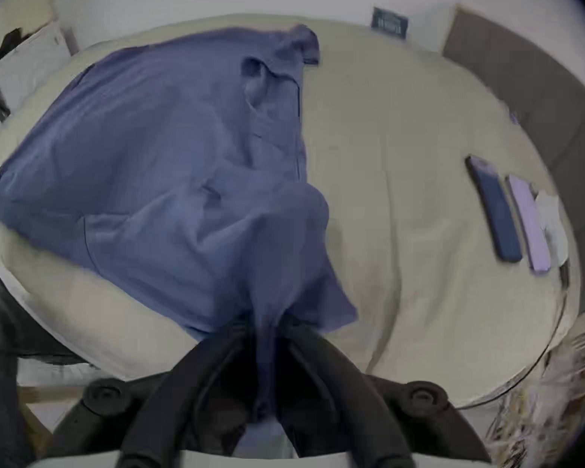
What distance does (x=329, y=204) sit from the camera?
163 mm

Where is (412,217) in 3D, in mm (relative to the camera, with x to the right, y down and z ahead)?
(103, -12, 167)

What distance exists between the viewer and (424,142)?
0.214 meters

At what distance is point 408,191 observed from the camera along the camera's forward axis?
17.8 centimetres

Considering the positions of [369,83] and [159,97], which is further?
[369,83]

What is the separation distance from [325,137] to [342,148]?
0.021m

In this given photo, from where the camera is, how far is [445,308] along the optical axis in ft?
0.454

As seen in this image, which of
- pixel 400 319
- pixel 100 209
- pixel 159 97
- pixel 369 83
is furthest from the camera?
pixel 369 83

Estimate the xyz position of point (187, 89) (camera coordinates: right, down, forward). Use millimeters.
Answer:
(-132, -186, 210)

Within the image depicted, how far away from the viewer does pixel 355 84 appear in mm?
250

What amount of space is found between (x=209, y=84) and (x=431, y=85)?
0.422 meters

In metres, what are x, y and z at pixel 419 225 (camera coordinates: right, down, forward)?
(0.110, -0.006, 0.165)

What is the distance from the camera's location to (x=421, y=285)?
145 millimetres

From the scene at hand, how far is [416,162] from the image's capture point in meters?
0.196

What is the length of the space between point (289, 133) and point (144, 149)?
0.522 feet

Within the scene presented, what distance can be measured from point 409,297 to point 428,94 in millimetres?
362

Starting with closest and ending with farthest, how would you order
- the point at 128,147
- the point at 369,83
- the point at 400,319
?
the point at 400,319 < the point at 128,147 < the point at 369,83

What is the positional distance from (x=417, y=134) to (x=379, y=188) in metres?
0.123

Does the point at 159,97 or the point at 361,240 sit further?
the point at 159,97

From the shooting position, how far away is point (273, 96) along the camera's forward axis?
213mm

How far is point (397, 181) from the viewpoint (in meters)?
0.181

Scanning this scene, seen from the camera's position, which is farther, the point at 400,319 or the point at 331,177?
the point at 331,177

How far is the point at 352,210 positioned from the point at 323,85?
193 millimetres
